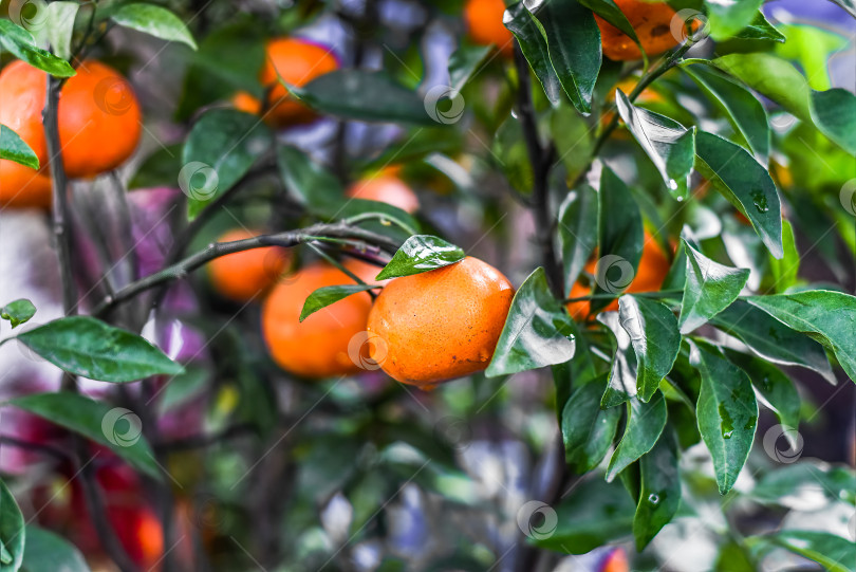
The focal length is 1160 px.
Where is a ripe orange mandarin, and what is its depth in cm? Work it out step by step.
Position in the image: (440, 323)
Edges: (373, 358), (509, 283)
Apparent size = √((509 - 373)² + (358 - 283)²) = 155 px
True size ≈ 5.5 cm
Distance from the camera = focal length × true size / apparent size = 1160 × 5.5 / 155 = 41.2 cm
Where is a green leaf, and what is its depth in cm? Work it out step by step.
Position in the image: (97, 350)
Edges: (21, 333), (182, 369)
Apparent size = √((182 - 21)² + (369 - 333)²) = 165 px
True size ≈ 6.0 cm
Distance from the camera = focal length × true size / apparent size = 1160 × 6.0 / 165 = 42.2 cm
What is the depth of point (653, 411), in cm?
39.5
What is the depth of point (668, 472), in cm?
41.8
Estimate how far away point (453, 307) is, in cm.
40.1
